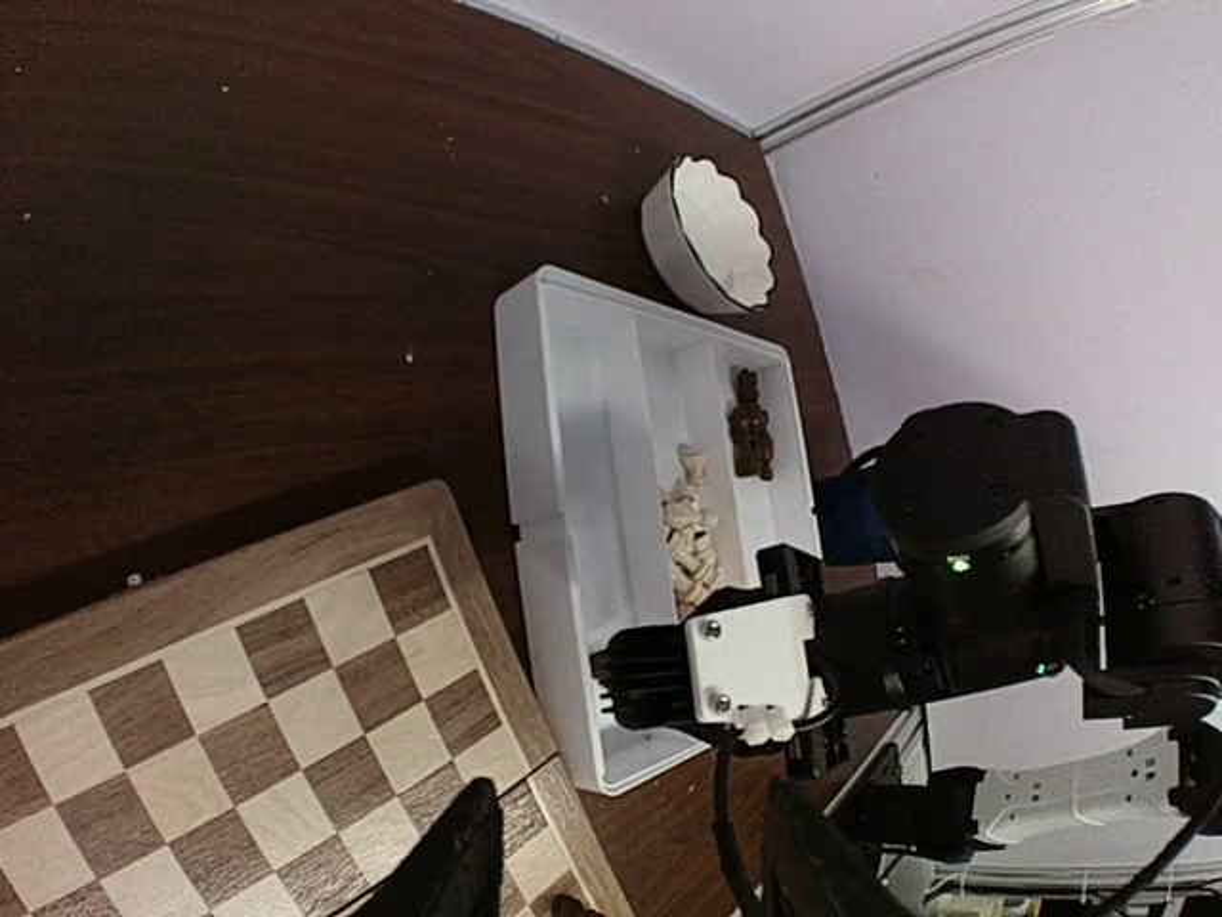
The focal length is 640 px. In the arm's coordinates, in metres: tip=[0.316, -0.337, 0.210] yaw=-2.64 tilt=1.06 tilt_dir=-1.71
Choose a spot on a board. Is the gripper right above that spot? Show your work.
Board: pixel (235, 736)
Going straight down, the gripper lands at: (294, 726)
Offset right in the image ~ -0.023 m
Offset up in the image ~ -0.007 m
Image right, in the arm's axes = (cos(yaw), sin(yaw)) = (cos(-2.64), sin(-2.64)) = (-0.877, -0.481)
Image up, in the arm's axes = (-sin(yaw), cos(yaw)) = (0.481, -0.877)
Move = offset right * image right + offset up * image up = -0.023 * (-0.877, -0.481) + (-0.007) * (0.481, -0.877) = (0.017, 0.017) m
New position = tip + move = (0.316, -0.337) + (0.017, 0.017) = (0.333, -0.320) m
Length of the move = sqrt(0.017**2 + 0.017**2) = 0.024 m
Lined up (within 0.02 m)? 0.024 >= 0.02, so no
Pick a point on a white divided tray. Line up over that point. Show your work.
White divided tray: pixel (617, 381)
Going straight down, the gripper lands at: (294, 726)
Offset right in the image ~ 0.172 m
Offset up in the image ~ 0.207 m
Image right, in the arm's axes = (cos(yaw), sin(yaw)) = (cos(-2.64), sin(-2.64)) = (-0.877, -0.481)
Image up, in the arm's axes = (-sin(yaw), cos(yaw)) = (0.481, -0.877)
Move = offset right * image right + offset up * image up = 0.172 * (-0.877, -0.481) + 0.207 * (0.481, -0.877) = (-0.051, -0.264) m
New position = tip + move = (0.316, -0.337) + (-0.051, -0.264) = (0.265, -0.601) m
Length of the move = sqrt((-0.051)**2 + (-0.264)**2) = 0.269 m
Lined up to begin with (within 0.02 m)? 0.269 >= 0.02, so no
